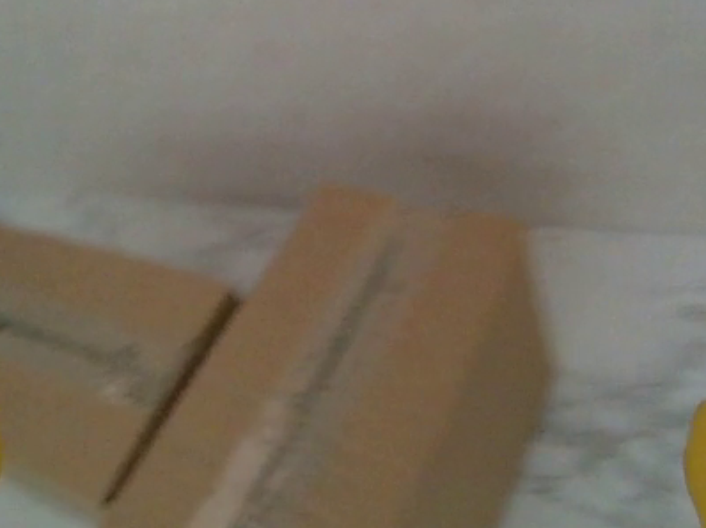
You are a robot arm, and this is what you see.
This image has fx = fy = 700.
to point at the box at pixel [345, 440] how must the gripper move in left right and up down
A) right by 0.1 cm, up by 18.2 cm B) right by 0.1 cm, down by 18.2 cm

B)

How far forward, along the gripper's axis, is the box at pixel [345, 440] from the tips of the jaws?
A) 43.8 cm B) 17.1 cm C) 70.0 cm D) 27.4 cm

B)

